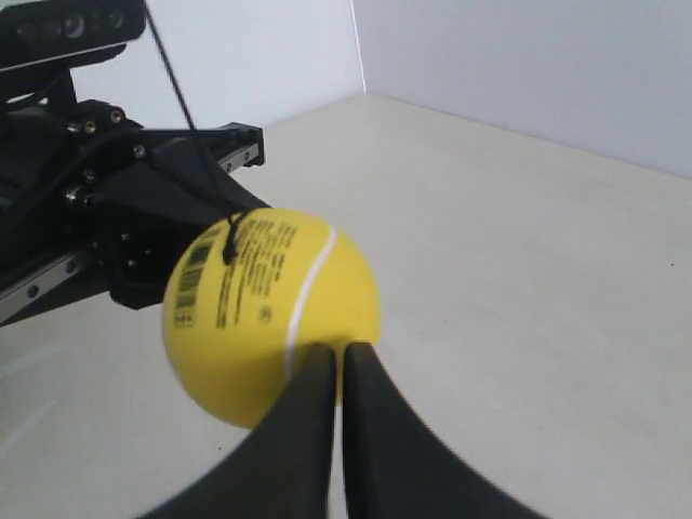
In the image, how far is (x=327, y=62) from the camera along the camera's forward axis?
0.965 m

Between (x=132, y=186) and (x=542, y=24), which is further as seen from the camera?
(x=542, y=24)

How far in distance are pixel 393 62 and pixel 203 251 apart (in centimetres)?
86.1

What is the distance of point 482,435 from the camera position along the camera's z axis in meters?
0.331

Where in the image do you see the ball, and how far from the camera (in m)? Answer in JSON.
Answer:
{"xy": [265, 307], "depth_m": 0.114}

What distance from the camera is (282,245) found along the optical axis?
0.122 m

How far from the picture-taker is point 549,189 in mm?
589

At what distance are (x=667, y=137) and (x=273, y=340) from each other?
0.587 m

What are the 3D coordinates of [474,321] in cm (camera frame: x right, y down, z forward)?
(10.3, 6.5, 42.3)

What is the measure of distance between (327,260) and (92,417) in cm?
36.5

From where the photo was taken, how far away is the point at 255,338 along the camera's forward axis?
0.113 m

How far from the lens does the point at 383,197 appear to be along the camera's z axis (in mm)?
647

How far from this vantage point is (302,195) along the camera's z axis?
2.284 ft

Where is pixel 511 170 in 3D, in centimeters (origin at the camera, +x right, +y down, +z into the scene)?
(20.3, -8.5, 64.9)

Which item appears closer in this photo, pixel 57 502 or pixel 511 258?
pixel 57 502

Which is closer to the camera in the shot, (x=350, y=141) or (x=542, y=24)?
(x=542, y=24)

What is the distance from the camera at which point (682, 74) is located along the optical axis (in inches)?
20.43

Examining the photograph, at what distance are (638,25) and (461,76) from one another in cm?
28.9
